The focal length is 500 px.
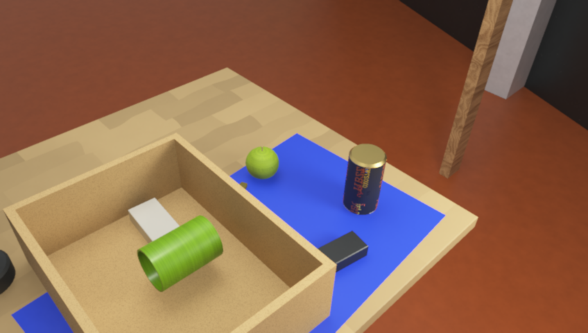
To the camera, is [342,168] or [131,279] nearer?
[131,279]

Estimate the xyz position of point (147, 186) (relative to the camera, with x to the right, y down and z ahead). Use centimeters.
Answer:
(-26.5, 3.7, 90.1)

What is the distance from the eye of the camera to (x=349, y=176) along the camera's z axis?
2.903ft

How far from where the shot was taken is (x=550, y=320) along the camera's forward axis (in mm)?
1835

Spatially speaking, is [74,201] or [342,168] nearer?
[74,201]

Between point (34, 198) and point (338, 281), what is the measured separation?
0.490 metres

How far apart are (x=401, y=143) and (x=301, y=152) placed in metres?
1.674

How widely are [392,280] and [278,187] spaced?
0.950ft

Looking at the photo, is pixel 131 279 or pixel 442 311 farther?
pixel 442 311

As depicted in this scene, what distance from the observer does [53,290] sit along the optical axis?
67.6 centimetres

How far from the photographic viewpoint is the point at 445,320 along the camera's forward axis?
5.980ft

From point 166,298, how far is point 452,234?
1.655ft

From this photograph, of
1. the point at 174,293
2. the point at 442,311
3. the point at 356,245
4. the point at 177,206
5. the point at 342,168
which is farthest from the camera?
the point at 442,311

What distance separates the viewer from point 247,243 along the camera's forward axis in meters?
0.841

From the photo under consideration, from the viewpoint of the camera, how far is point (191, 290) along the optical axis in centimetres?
78.1

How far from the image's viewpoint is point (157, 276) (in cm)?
76.4

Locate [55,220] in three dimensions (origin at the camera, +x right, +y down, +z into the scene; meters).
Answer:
(-0.382, 0.086, 0.800)

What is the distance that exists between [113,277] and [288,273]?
0.280m

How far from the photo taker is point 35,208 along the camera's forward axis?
76.4cm

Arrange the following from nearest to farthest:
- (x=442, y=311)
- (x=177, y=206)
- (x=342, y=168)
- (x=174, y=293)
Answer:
(x=174, y=293), (x=177, y=206), (x=342, y=168), (x=442, y=311)

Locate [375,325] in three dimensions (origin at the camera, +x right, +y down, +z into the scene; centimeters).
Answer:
(29.4, 57.1, 179.8)

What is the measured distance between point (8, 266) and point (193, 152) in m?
0.334

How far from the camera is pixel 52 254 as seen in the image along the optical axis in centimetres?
82.6
